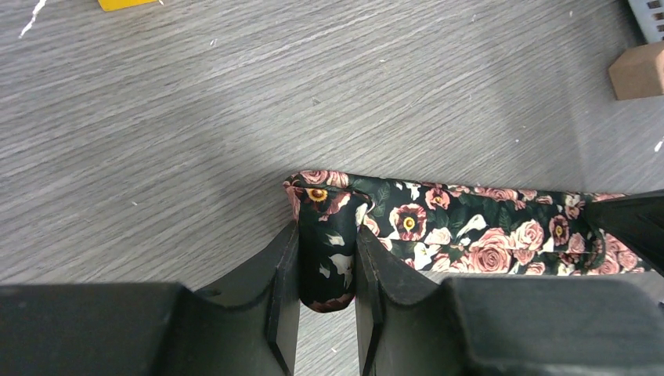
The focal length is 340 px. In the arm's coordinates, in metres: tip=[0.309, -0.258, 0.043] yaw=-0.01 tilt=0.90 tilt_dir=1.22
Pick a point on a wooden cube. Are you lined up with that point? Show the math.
Wooden cube: pixel (637, 68)
Spot straight below the gripper: (304, 222)
Error right in the picture ≈ 0.250 m
Error up in the picture ≈ 0.104 m
Picture right, in the arm's axes = (cos(yaw), sin(yaw)) = (cos(-0.01), sin(-0.01)) = (1.000, -0.010)
Picture up, in the arm's axes = (-sin(yaw), cos(yaw)) = (0.010, 1.000)
Move = error right × picture right + error up × picture up = 0.250 × (1.000, -0.010) + 0.104 × (0.010, 1.000) = (0.251, 0.101) m
Goal = tip + move = (0.309, -0.258) + (0.251, 0.101) = (0.560, -0.157) m
Length of the move = √(0.251² + 0.101²) = 0.271 m
Lined up (within 0.02 m)? 0.271 ≥ 0.02, so no
